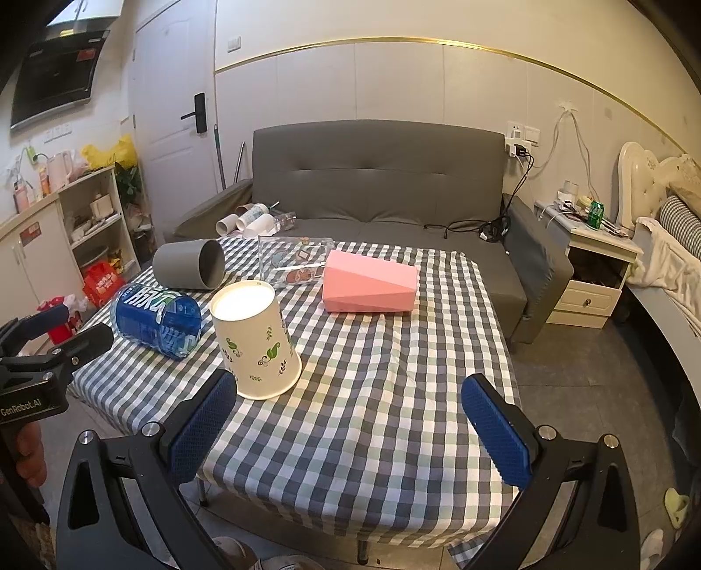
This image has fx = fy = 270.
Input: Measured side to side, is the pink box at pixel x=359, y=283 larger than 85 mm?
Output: nope
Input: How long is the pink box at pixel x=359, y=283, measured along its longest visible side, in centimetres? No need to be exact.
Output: It's about 10 cm long.
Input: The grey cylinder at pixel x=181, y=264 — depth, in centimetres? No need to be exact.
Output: Looks like 31 cm.
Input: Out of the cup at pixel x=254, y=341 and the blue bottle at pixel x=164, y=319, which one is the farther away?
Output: The blue bottle is farther.
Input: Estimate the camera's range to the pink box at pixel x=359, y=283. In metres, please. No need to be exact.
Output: Roughly 0.27 m from the viewpoint.
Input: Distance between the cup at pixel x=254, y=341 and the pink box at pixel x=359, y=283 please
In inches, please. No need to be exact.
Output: About 5 in apart.
